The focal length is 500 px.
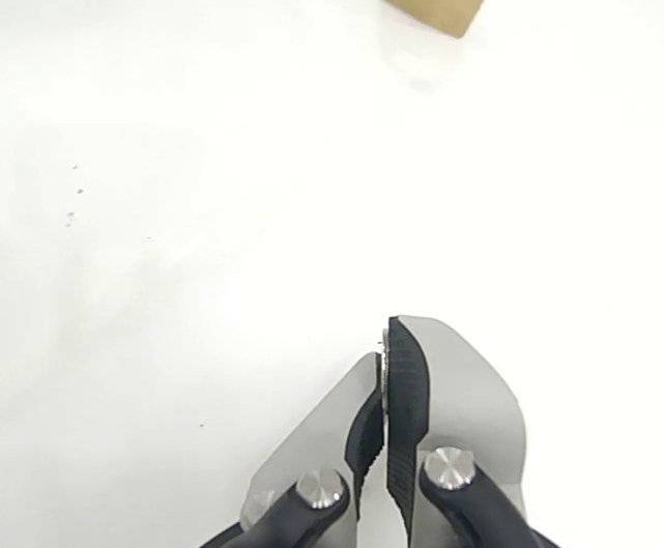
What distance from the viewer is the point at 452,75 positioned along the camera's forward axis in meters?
0.25

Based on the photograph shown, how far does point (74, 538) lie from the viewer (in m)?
0.14

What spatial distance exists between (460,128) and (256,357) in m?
0.15

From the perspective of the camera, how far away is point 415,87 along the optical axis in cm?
24.3

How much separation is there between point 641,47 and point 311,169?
0.24 meters

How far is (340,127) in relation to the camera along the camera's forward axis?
224 millimetres

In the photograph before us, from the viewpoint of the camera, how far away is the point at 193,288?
18.1 centimetres

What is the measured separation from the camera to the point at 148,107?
0.21 metres

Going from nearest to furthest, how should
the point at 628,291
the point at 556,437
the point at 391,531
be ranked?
1. the point at 391,531
2. the point at 556,437
3. the point at 628,291

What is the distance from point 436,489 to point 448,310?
0.13m

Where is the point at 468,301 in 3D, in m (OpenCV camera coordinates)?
(0.059, 0.010, 0.207)

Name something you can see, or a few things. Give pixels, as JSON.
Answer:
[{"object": "key", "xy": [385, 373]}]

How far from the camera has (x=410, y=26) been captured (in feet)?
0.84

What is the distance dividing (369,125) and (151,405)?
0.484 feet

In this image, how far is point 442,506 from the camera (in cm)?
7.6

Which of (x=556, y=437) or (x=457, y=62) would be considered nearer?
(x=556, y=437)

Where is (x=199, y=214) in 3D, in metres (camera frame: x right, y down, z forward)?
(-0.048, -0.023, 0.193)

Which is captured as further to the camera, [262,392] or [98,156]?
[98,156]
